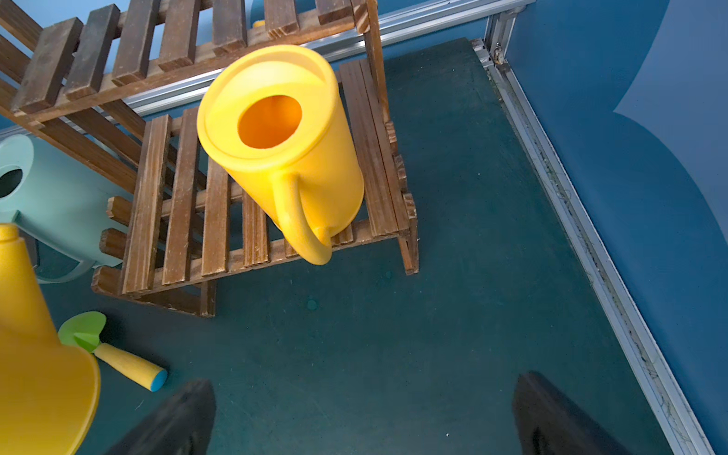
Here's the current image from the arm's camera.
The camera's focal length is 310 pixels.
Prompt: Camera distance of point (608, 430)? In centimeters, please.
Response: approx. 32.5 cm

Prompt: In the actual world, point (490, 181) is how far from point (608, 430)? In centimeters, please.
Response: approx. 29.0 cm

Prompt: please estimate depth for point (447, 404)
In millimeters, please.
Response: approx. 351 mm

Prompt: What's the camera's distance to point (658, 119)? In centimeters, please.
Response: approx. 32.3 cm

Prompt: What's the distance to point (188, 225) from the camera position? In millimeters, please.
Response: approx. 309 mm

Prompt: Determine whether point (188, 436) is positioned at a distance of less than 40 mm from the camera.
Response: no

